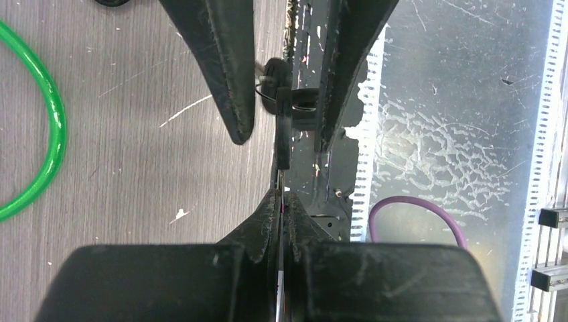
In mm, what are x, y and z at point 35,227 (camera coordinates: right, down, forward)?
(-236, 61, 272)

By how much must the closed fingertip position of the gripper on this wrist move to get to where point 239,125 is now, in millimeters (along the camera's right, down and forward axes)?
(-12, -30, -52)

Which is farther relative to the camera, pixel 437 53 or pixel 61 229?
pixel 437 53

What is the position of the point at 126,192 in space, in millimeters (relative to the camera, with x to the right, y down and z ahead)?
(-162, 31, 297)

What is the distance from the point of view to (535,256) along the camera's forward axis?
0.529 meters

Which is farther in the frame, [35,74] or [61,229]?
[61,229]

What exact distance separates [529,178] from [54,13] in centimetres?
70.7

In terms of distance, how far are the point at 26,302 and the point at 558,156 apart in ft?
2.649

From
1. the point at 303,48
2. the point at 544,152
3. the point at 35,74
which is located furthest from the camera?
the point at 544,152

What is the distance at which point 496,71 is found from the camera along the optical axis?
457 mm

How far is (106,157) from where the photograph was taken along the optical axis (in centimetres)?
28.8

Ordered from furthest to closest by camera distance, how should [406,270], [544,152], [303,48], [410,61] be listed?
[544,152] > [410,61] > [303,48] > [406,270]

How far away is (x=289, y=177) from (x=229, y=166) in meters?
0.074

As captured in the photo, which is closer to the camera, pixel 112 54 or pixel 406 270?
pixel 406 270

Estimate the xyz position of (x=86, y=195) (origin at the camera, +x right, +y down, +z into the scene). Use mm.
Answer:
(-195, 32, 284)

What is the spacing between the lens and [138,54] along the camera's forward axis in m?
0.290

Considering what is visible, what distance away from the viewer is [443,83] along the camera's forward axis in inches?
16.60

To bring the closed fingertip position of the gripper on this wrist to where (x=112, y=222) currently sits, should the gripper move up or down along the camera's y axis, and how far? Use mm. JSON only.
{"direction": "down", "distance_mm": 43}

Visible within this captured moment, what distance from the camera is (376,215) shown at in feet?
1.315

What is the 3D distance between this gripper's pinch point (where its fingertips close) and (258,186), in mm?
197

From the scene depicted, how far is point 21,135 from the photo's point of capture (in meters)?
0.263

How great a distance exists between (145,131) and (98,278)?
296 mm

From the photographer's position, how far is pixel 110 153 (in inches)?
11.36

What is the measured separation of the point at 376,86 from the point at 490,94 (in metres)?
0.219

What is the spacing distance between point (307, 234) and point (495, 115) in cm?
51.2

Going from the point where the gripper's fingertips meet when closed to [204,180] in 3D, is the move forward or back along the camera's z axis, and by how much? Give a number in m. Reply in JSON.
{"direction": "forward", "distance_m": 0.173}

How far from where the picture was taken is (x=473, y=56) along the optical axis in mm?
437
